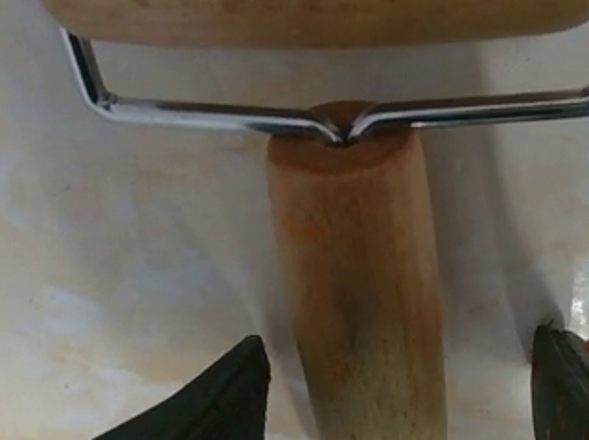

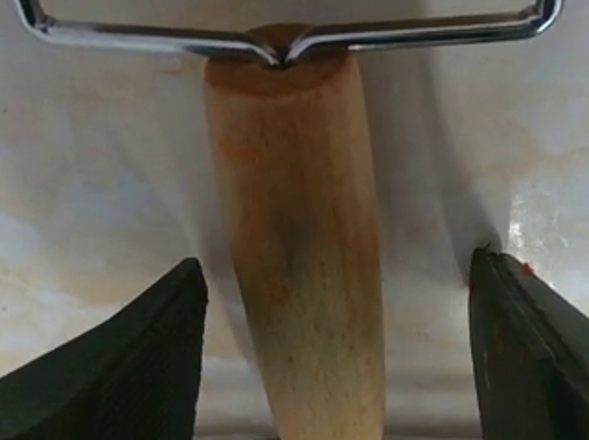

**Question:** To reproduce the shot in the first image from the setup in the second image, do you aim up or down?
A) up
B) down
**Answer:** A)

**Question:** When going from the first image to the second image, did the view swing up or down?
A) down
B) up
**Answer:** A)

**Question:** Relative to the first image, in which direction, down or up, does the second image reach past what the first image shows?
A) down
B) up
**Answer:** A)

